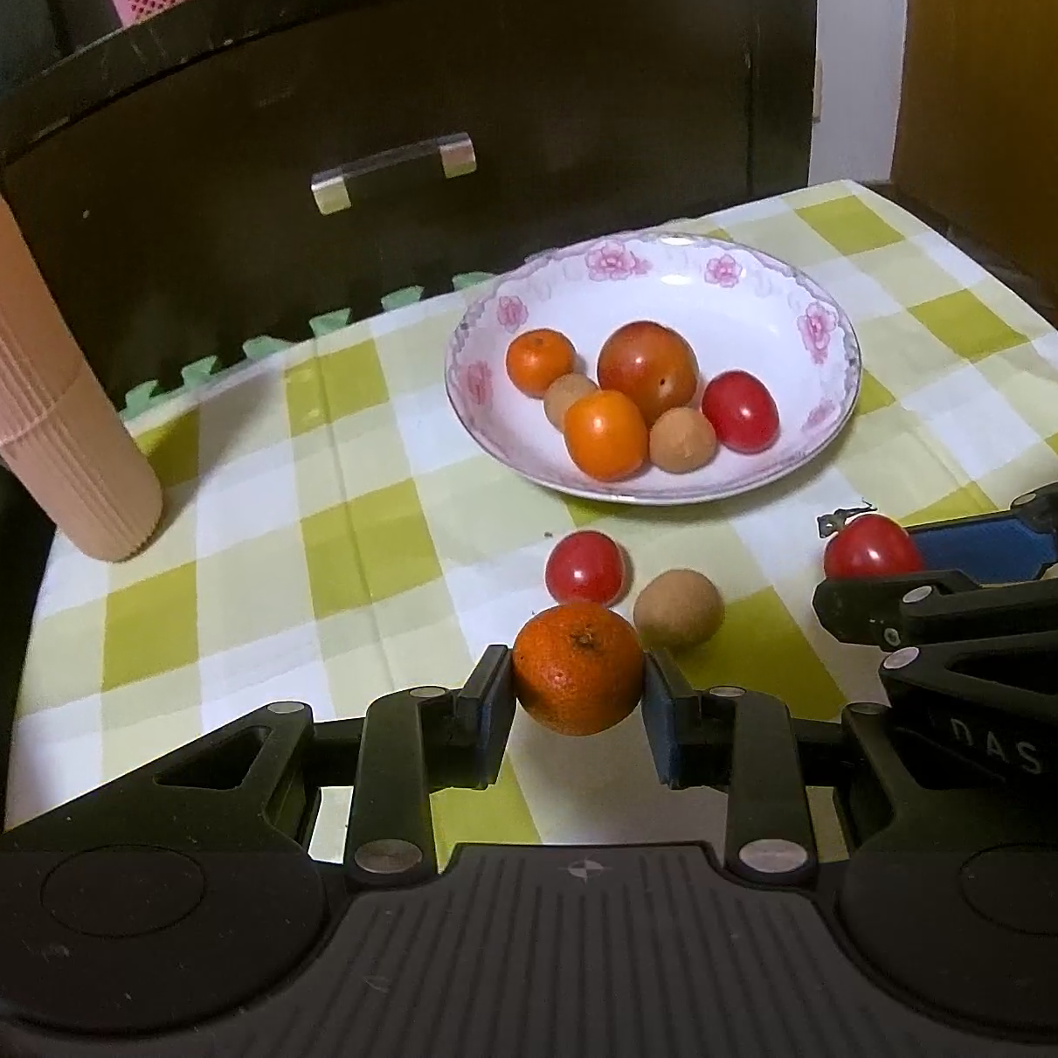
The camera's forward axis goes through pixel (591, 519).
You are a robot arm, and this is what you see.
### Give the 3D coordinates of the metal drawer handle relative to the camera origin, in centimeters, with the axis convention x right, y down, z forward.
(-9.5, -18.9, 31.0)

